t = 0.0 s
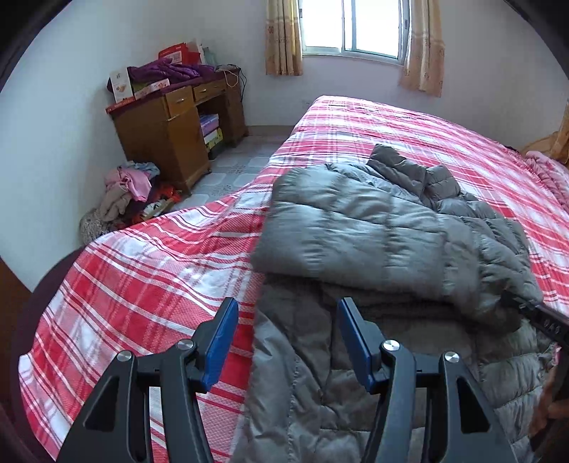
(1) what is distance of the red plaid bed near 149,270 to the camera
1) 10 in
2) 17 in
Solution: 1) 10 in
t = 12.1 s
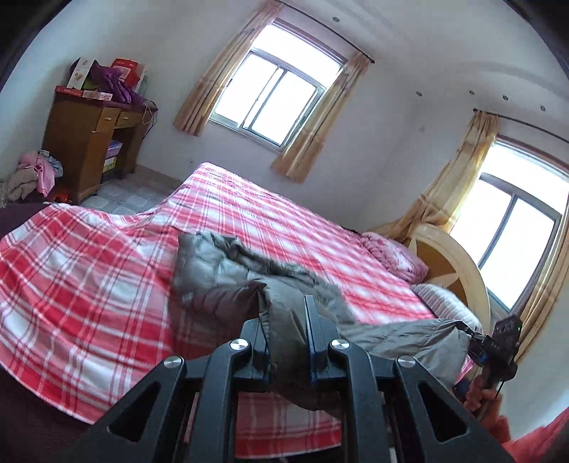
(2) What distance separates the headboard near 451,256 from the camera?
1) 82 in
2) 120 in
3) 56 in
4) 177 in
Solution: 3) 56 in
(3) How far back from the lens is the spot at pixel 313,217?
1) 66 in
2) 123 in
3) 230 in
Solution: 1) 66 in
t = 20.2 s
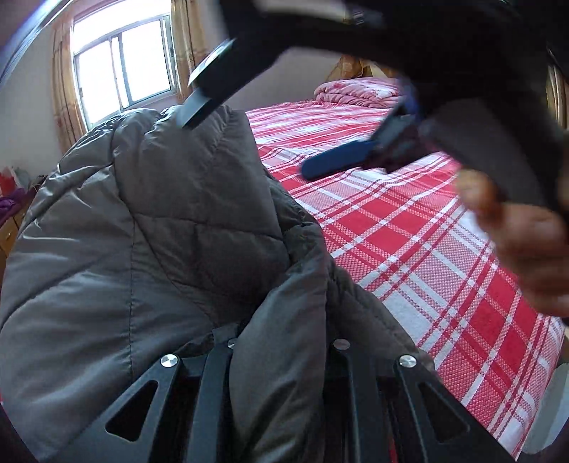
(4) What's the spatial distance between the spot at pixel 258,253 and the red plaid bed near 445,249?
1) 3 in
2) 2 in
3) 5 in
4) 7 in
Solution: 4) 7 in
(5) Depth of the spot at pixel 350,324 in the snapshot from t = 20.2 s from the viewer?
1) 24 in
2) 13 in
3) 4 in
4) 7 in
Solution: 3) 4 in
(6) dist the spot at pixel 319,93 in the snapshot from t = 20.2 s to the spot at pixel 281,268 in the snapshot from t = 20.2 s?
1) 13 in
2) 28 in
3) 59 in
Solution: 3) 59 in
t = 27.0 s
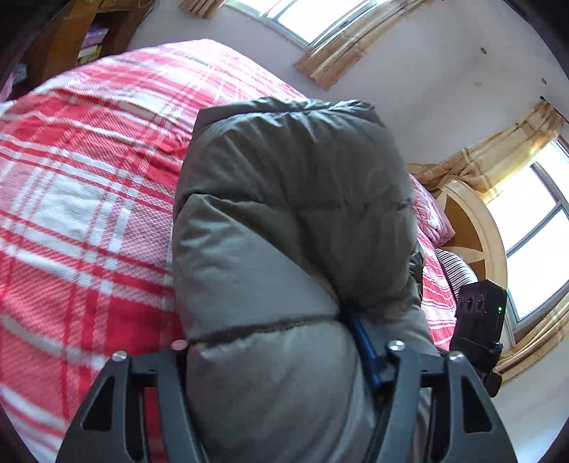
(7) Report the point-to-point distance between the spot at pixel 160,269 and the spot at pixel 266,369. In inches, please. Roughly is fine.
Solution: 4 in.
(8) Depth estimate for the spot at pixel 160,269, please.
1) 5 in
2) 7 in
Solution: 1) 5 in
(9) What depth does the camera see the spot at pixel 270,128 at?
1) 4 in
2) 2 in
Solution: 1) 4 in
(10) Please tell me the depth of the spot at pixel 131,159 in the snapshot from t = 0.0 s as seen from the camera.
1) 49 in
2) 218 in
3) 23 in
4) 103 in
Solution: 1) 49 in
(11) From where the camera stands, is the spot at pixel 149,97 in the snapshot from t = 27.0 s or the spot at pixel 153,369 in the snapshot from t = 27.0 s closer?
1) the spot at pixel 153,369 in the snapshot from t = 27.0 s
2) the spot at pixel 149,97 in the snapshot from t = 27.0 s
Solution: 1) the spot at pixel 153,369 in the snapshot from t = 27.0 s
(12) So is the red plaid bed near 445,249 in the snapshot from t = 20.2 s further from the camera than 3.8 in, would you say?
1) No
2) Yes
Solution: 2) Yes
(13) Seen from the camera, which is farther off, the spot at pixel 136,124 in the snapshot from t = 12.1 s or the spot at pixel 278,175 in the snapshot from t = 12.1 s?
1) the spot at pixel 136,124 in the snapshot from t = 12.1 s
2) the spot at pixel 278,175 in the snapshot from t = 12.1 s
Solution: 2) the spot at pixel 278,175 in the snapshot from t = 12.1 s
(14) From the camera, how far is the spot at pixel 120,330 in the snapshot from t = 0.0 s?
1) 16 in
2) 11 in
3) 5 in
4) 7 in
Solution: 4) 7 in
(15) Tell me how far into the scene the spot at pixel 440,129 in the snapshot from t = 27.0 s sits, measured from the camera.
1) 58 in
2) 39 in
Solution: 1) 58 in
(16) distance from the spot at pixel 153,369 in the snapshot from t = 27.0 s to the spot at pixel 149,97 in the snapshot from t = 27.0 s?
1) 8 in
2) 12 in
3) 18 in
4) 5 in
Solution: 2) 12 in
